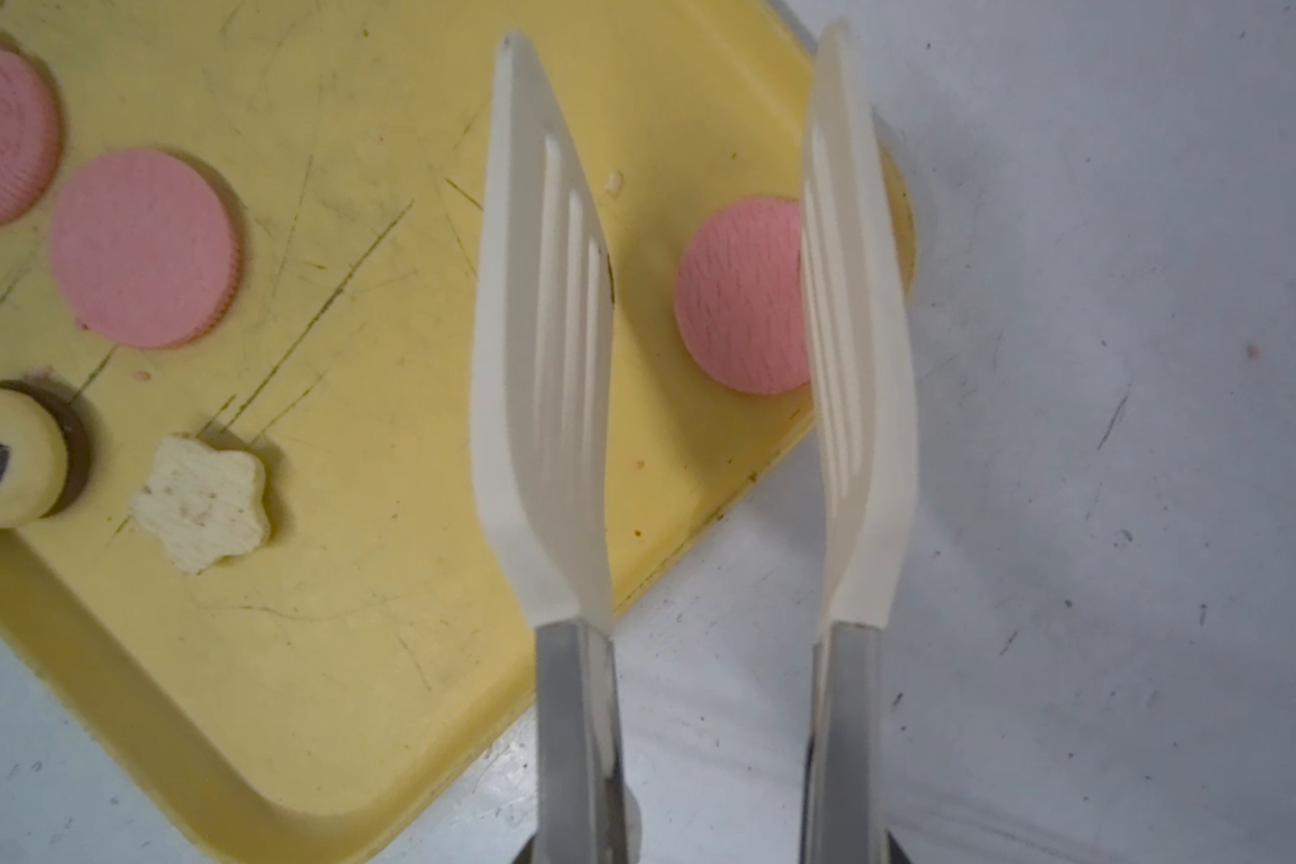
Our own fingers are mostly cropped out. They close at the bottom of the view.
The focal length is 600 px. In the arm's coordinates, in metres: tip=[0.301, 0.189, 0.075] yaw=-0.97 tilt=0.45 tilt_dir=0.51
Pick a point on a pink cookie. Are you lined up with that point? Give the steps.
Pink cookie: at (737, 284)
Spot straight below the gripper: (703, 723)
Error right in the picture ~ 0.008 m
Error up in the picture ~ 0.101 m
Picture right, in the arm's axes = (cos(yaw), sin(yaw)) = (cos(-0.97), sin(-0.97)) = (0.565, -0.825)
Picture up, in the arm's axes = (-sin(yaw), cos(yaw)) = (0.825, 0.565)
Move = error right * picture right + error up * picture up = 0.008 * (0.565, -0.825) + 0.101 * (0.825, 0.565) = (0.088, 0.050) m
Target = tip + move = (0.301, 0.189) + (0.088, 0.050) = (0.389, 0.239) m
Distance to move = sqrt(0.088**2 + 0.050**2) = 0.101 m
Lined up (within 0.02 m)? 0.101 >= 0.02, so no
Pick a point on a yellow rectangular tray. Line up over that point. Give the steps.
Yellow rectangular tray: at (293, 689)
Spot straight below the gripper: (703, 723)
Error right in the picture ~ -0.104 m
Error up in the picture ~ 0.008 m
Picture right, in the arm's axes = (cos(yaw), sin(yaw)) = (cos(-0.97), sin(-0.97)) = (0.565, -0.825)
Picture up, in the arm's axes = (-sin(yaw), cos(yaw)) = (0.825, 0.565)
Move = error right * picture right + error up * picture up = -0.104 * (0.565, -0.825) + 0.008 * (0.825, 0.565) = (-0.052, 0.090) m
Target = tip + move = (0.301, 0.189) + (-0.052, 0.090) = (0.249, 0.279) m
Distance to move = sqrt((-0.052)**2 + 0.090**2) = 0.104 m
Already lined up (within 0.02 m)? 0.104 >= 0.02, so no
